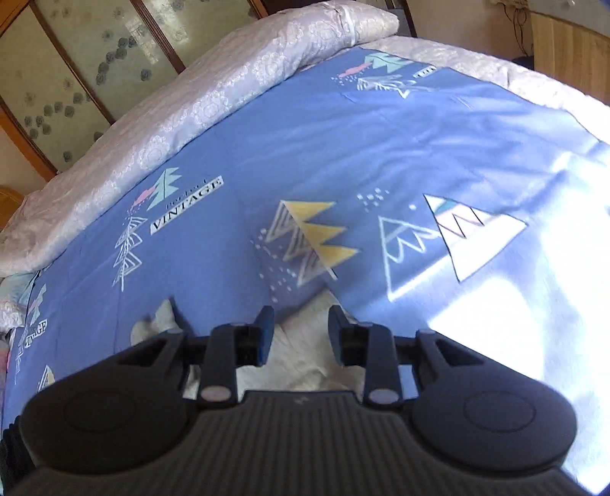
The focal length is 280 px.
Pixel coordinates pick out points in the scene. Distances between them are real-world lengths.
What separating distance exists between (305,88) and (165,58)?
1.579 metres

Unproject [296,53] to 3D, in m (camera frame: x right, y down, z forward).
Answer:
(-0.011, -0.514, 0.628)

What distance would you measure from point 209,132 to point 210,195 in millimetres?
304

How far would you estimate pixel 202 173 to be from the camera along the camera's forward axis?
0.539 meters

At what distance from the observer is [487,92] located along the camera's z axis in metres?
0.340

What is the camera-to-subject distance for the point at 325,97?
524mm

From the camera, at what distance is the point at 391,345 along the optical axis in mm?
81

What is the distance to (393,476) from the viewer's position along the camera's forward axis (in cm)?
3.4

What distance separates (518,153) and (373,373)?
1.110 ft

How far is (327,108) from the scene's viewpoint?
49.0 cm

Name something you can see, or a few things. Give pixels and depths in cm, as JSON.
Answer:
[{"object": "pants", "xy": [301, 355], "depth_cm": 23.4}, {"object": "blue bed sheet", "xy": [343, 137], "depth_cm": 41.1}]

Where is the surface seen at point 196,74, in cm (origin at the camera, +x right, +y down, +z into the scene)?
(-40.0, -66.4, 89.3)

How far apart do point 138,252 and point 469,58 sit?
781 millimetres

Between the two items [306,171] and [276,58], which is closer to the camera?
[306,171]

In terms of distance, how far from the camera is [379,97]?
44.5cm

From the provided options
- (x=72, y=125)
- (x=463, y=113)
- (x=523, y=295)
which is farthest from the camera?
(x=72, y=125)

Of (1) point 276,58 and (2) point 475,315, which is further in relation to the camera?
(1) point 276,58

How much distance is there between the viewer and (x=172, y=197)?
53.2 cm
